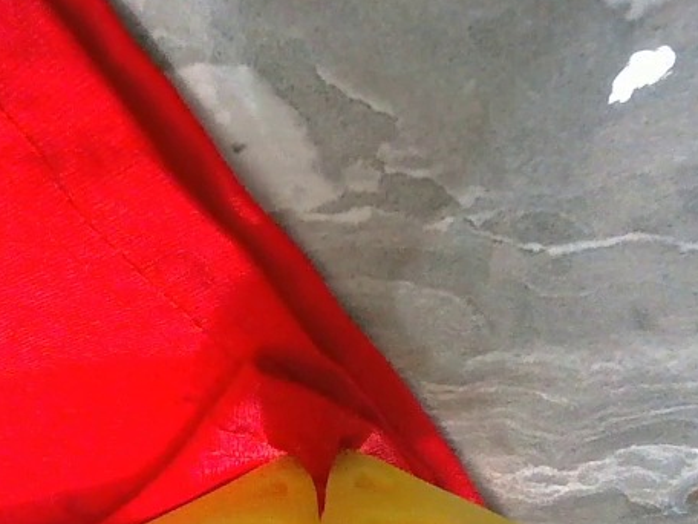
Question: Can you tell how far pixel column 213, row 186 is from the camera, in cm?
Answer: 7.0 cm

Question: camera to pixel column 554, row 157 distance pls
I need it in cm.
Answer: 6.6 cm

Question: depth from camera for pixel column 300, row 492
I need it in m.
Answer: 0.077 m

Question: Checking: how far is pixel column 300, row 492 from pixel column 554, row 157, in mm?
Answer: 51 mm

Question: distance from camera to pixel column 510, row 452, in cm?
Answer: 10.0 cm

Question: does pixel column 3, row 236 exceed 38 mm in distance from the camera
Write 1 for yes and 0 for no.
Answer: 1

